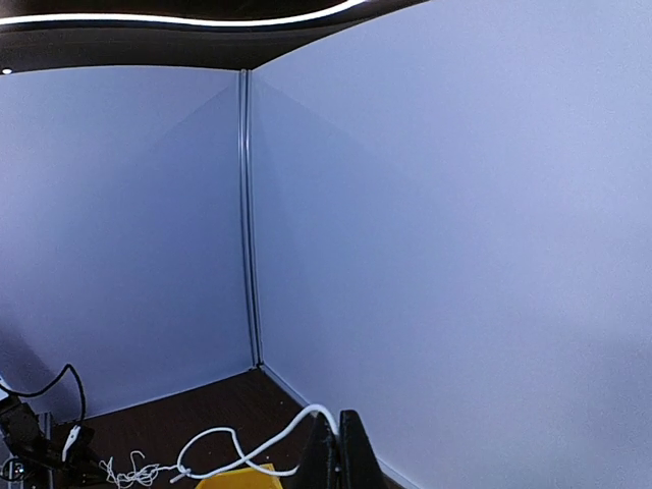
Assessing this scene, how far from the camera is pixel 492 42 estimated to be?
1.292 ft

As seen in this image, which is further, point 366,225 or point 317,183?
point 317,183

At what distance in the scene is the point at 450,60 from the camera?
45.2 centimetres

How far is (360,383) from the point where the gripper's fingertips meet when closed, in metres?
0.693

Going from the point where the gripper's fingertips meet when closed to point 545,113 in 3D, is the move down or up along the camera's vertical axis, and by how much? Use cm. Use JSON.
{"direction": "up", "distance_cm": 21.9}

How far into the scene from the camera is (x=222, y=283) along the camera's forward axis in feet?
3.326

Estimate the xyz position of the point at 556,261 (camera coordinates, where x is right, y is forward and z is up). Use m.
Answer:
(0.293, 0.384, -0.025)

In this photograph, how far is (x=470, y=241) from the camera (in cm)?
48.7

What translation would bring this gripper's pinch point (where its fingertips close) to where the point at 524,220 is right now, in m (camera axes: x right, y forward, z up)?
(0.258, 0.323, 0.084)

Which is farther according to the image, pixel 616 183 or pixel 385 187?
pixel 385 187

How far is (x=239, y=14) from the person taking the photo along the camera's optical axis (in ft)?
8.523

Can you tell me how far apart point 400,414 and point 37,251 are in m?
0.938

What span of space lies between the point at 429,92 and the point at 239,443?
2.832ft

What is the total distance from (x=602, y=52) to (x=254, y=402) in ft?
3.528

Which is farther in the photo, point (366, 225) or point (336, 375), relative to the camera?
point (336, 375)

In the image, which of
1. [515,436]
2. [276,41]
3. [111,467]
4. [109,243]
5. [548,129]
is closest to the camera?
[548,129]

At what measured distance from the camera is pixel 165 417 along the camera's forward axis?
0.795 m

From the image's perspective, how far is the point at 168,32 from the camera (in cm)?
245.4

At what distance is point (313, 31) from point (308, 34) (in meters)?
0.114

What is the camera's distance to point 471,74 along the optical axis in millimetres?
433

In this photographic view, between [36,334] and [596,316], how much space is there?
3.855ft

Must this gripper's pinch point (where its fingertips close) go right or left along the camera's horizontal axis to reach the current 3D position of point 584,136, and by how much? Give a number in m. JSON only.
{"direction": "right", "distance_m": 0.306}

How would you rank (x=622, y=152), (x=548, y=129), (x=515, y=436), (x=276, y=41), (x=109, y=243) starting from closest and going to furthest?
(x=622, y=152) → (x=548, y=129) → (x=515, y=436) → (x=109, y=243) → (x=276, y=41)

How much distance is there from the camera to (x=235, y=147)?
0.960m

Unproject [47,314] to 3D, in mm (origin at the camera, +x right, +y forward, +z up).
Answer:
(-744, 681, -189)

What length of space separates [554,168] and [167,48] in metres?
3.284

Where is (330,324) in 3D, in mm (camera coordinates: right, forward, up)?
(-1, 785, -190)
